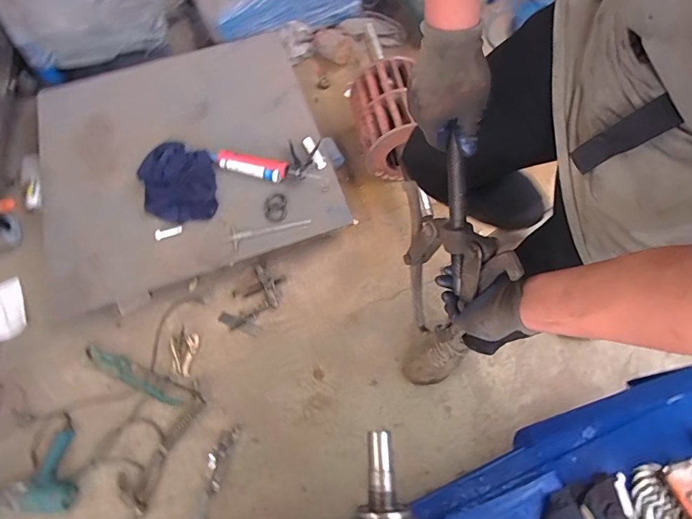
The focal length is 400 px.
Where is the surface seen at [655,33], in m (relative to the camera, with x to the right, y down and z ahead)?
(0.238, -0.174, 0.305)

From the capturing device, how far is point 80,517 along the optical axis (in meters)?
1.11

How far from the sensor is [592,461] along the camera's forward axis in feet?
2.94

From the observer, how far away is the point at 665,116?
0.37 m

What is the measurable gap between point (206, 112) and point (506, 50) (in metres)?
1.20

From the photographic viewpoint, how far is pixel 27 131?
156.5 cm

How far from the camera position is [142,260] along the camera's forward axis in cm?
124.5

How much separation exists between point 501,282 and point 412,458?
0.80 meters

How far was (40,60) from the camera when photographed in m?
1.51

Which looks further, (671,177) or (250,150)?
(250,150)

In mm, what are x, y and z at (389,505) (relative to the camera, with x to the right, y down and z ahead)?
(73, 409, 667)

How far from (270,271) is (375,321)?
1.268ft

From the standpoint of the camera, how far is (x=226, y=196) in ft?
4.40

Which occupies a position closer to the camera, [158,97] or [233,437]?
[233,437]

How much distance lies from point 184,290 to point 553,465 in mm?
1152

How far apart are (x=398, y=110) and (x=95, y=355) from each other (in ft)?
3.97

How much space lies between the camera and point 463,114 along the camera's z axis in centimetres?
46.5

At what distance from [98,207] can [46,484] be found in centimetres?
85.8

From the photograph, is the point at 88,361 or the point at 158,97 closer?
the point at 88,361

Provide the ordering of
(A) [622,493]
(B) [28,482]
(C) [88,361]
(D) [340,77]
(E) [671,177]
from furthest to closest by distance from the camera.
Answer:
(D) [340,77] → (C) [88,361] → (B) [28,482] → (A) [622,493] → (E) [671,177]

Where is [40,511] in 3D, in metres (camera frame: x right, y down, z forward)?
(-0.786, 0.649, 1.052)

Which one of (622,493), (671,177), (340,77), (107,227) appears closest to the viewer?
(671,177)

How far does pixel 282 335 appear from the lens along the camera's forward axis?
1.27 m
